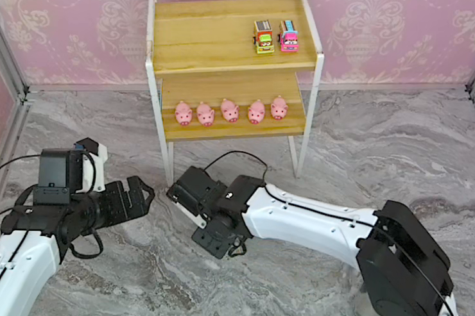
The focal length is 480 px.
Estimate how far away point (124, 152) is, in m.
1.108
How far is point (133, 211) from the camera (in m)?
0.764
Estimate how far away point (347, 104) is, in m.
1.210
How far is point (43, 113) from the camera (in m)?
1.189
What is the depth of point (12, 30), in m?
1.141
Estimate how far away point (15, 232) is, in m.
0.569
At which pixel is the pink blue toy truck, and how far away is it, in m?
(288, 39), 0.811 m
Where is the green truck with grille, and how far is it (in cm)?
(263, 37), 81.0 cm
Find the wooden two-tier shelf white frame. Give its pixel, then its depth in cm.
(228, 65), 81.2 cm
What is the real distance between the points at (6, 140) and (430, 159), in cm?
102.8
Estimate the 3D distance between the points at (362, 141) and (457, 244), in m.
0.302
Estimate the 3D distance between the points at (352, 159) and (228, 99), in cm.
34.0
